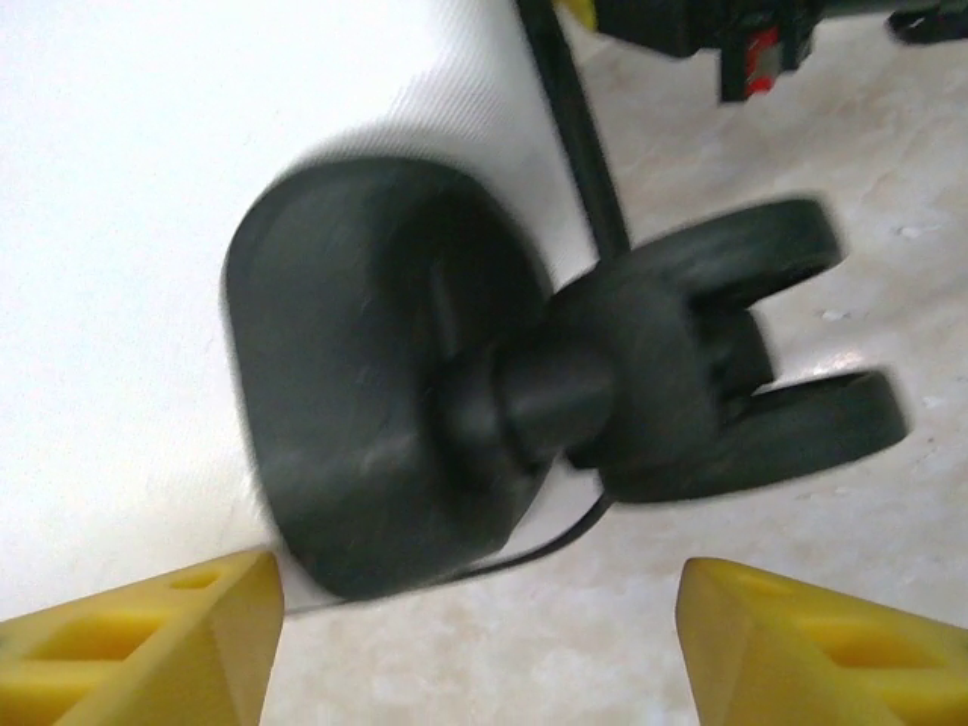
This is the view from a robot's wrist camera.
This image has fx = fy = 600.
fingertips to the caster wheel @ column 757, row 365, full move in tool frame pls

Right by 4.0 centimeters; up by 3.4 centimeters; forward by 0.9 centimeters.

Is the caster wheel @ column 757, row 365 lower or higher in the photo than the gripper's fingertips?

Higher.

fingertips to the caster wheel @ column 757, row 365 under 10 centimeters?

Yes.

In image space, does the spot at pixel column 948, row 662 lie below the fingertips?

Yes.

